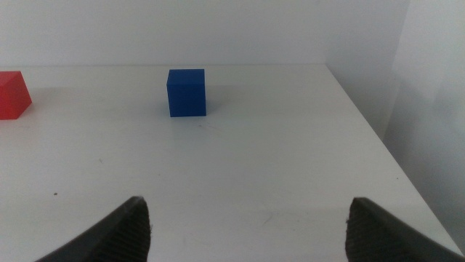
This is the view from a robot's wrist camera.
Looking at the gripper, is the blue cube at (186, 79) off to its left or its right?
Left, that's it.
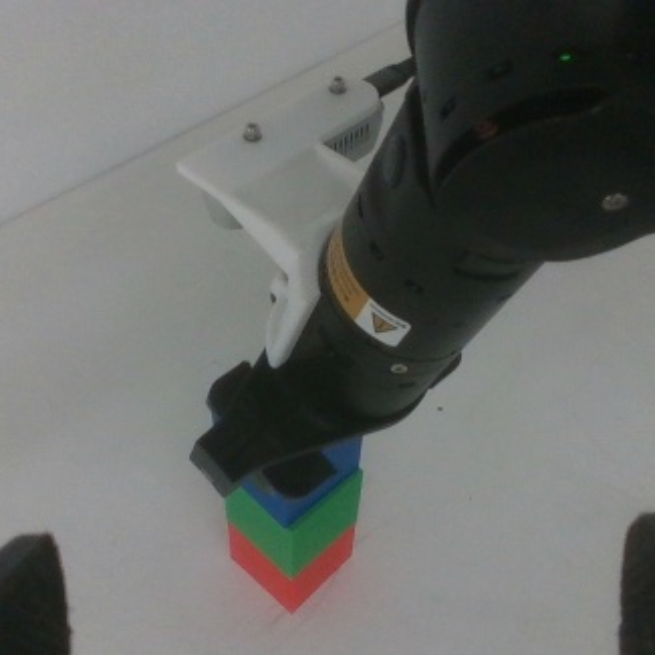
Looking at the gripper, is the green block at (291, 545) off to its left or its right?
Left, that's it.
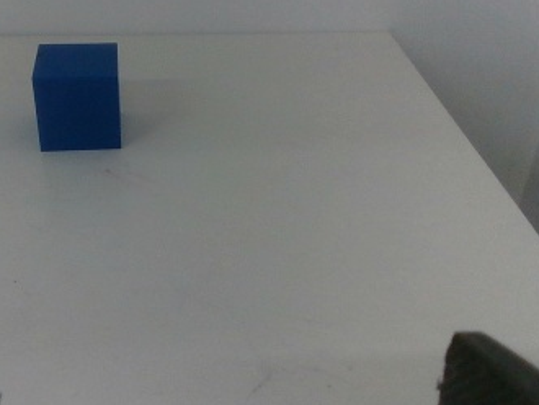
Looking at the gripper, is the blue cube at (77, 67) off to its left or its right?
Left, that's it.
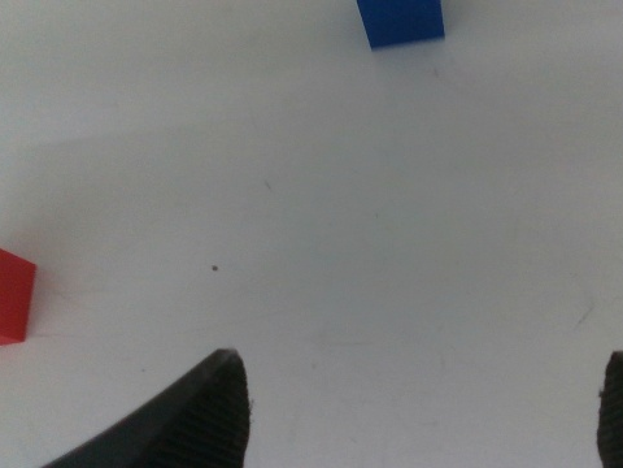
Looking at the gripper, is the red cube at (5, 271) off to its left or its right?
Left, that's it.
